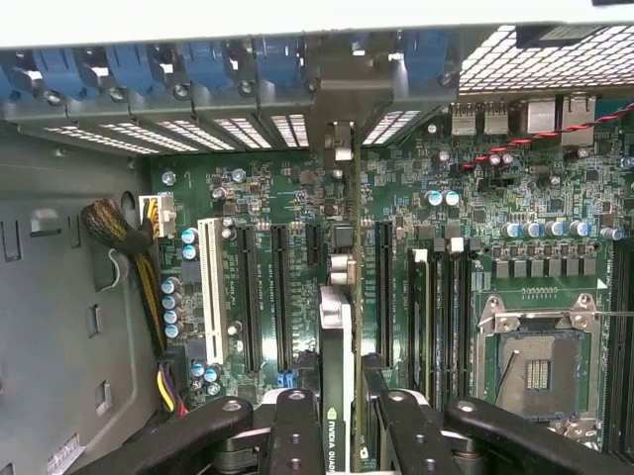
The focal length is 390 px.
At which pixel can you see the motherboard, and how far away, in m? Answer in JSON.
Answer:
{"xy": [495, 197], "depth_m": 0.231}

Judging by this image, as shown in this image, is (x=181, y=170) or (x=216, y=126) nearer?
(x=216, y=126)

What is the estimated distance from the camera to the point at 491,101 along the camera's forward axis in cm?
20.3

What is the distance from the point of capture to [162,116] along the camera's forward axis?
129 millimetres

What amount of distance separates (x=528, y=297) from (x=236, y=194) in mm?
188

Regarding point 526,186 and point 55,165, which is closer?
point 55,165

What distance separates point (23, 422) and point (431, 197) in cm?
21.3

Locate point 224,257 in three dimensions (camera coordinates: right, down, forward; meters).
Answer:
(-0.055, 0.009, 0.236)

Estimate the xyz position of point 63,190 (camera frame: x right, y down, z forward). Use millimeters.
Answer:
(-106, -22, 162)

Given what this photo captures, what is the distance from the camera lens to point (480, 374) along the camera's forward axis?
9.52 inches

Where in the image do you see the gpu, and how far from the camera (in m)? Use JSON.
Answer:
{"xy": [337, 367], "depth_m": 0.143}

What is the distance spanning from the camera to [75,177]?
0.171 m

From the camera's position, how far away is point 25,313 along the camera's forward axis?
0.140 m

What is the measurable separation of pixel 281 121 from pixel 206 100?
0.033 m

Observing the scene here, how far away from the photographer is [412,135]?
0.227 meters

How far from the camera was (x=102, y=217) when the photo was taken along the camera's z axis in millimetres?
167

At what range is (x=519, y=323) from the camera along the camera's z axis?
0.237 meters

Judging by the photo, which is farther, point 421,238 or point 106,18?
point 421,238

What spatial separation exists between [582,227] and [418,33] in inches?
7.21
